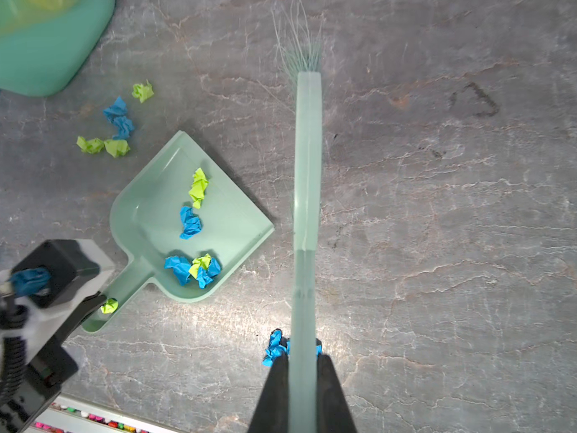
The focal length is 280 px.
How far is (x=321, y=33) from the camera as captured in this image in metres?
0.310

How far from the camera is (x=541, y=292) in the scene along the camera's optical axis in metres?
0.279

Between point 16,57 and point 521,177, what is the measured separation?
20.94 inches

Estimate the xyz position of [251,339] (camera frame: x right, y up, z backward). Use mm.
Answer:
(-43, -134, -332)

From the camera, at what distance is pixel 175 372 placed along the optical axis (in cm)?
35.0

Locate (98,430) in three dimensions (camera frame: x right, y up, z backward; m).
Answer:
(-0.243, -0.256, -0.375)

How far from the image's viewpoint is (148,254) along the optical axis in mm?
328

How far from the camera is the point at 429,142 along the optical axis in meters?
0.293

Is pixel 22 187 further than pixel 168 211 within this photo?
Yes

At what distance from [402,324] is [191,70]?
36.4 centimetres

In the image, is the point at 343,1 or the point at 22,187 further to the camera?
the point at 22,187

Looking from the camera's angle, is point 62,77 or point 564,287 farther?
point 62,77

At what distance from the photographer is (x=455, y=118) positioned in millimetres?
288

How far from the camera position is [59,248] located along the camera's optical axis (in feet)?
0.612

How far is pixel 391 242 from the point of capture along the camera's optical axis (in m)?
0.302

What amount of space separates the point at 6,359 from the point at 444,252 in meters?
0.366

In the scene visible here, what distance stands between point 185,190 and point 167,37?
17.5cm

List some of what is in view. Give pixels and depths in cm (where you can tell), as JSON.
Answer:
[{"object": "brush", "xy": [308, 165]}, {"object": "dustpan", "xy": [149, 226], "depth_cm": 34.3}]
